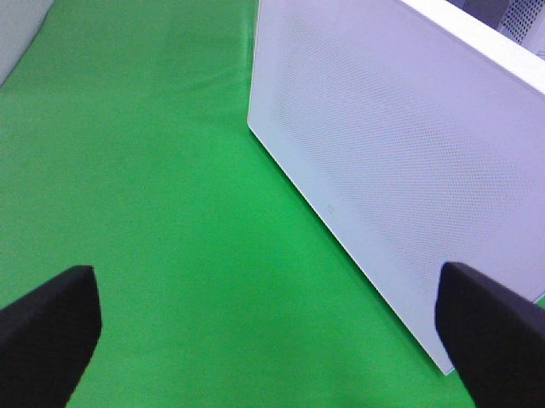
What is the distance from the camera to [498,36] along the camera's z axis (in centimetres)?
26.7

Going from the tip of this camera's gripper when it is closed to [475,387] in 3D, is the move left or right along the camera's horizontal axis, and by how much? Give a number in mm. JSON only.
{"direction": "right", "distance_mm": 50}

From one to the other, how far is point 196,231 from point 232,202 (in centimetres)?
5.8

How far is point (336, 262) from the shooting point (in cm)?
45.5

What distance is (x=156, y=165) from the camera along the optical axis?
1.708 feet

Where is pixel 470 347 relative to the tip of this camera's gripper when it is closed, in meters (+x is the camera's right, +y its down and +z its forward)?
(0.049, 0.008, -0.016)

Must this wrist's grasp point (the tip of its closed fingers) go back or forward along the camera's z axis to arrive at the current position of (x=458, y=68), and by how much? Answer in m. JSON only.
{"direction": "forward", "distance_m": 0.148}

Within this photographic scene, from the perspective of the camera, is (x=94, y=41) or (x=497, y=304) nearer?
(x=497, y=304)

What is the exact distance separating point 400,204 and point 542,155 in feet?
0.423

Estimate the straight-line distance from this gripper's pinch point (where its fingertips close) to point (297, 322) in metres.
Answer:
0.305

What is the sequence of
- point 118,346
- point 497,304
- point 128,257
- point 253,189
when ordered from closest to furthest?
point 497,304 < point 118,346 < point 128,257 < point 253,189

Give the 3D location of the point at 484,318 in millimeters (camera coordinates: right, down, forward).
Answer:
(50, 31, 98)

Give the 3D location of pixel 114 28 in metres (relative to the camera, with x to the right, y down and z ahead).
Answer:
(-0.261, -0.263, 0.707)

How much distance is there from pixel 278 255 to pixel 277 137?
0.476 ft

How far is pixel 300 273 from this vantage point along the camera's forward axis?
17.42 inches

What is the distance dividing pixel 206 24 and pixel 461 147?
0.581m

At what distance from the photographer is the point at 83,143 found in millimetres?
532

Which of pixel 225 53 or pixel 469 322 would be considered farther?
pixel 225 53

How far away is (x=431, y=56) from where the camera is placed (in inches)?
11.14

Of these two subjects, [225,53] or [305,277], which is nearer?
[305,277]

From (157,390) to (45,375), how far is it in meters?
0.297

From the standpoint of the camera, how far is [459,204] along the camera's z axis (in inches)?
11.98

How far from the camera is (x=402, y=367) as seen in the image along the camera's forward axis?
0.390 m

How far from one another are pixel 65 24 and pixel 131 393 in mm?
602

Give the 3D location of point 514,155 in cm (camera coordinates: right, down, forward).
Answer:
(14.7, -1.8, 25.6)

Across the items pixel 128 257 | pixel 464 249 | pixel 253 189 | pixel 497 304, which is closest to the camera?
pixel 497 304

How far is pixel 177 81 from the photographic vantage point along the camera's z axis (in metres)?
0.632
